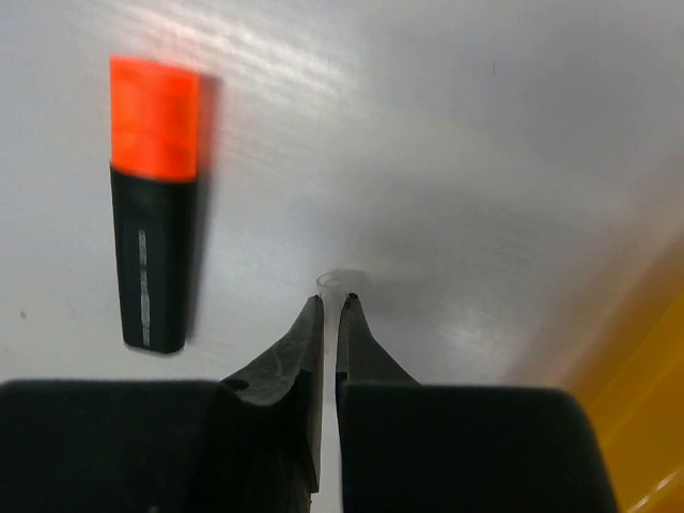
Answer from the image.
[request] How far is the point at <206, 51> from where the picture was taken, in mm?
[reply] Around 128 millimeters.
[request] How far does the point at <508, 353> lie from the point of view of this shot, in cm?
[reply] Approximately 16.0 centimeters.
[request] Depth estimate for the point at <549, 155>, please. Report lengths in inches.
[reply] It's 5.2 inches away.
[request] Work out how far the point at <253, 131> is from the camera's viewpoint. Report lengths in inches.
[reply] Approximately 5.4 inches.
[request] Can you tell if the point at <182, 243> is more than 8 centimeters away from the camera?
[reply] yep
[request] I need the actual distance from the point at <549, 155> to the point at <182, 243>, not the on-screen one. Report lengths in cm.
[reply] About 12.4 centimeters apart.
